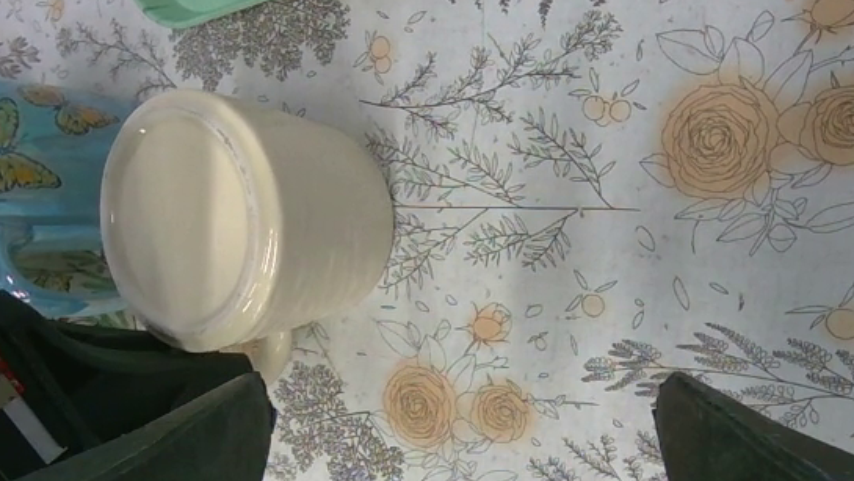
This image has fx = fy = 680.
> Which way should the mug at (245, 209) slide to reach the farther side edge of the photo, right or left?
Right
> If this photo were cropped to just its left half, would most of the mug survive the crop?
Yes
